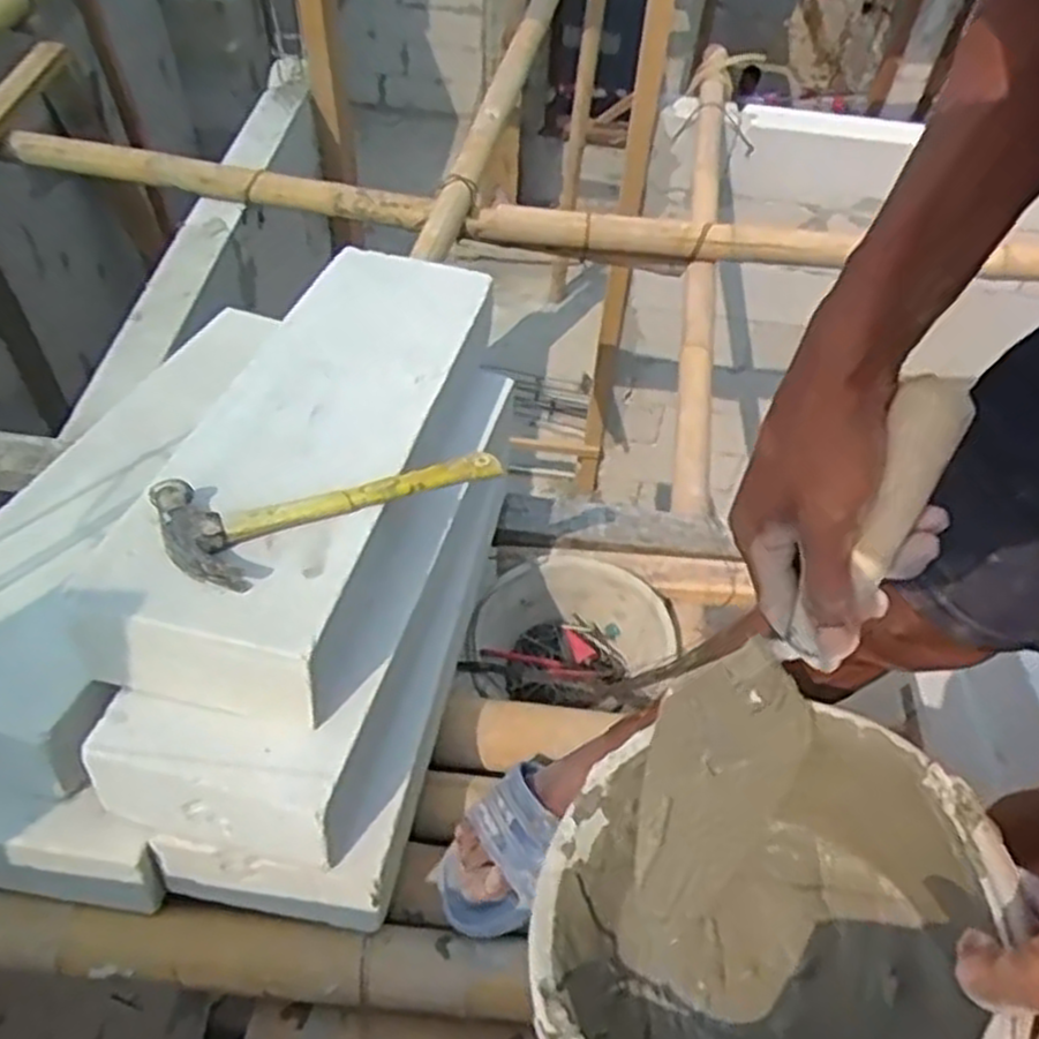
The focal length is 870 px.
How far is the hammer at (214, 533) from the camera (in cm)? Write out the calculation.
Edge pixels: (148, 501), (505, 470)
True span parallel to the image plane ≈ 30.1 cm
Apparent span = √((505 − 148)² + (501 − 470)²) = 358 px
Distance = focal length × true span / apparent span = 870 × 30.1 / 358 = 73.1 cm
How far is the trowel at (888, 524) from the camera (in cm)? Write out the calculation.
Edge pixels: (940, 375), (660, 684)
True span parallel to the image plane ≈ 20.9 cm
Apparent span = √((940 − 660)² + (684 − 375)²) = 417 px
Distance = focal length × true span / apparent span = 870 × 20.9 / 417 = 43.6 cm
